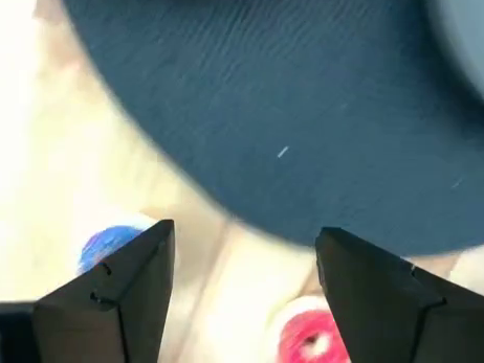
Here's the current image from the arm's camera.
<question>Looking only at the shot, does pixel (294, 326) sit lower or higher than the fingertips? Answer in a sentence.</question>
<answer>In the shot, pixel (294, 326) appears lower than the fingertips.</answer>
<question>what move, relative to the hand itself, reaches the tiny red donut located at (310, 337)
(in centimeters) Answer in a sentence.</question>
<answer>The arm brings its fingertips to the tiny red donut located at (310, 337) by translating the gripper 4.1 cm right, 9.3 cm down and 5.1 cm forward.</answer>
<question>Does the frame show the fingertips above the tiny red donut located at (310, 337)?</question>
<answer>Yes.</answer>
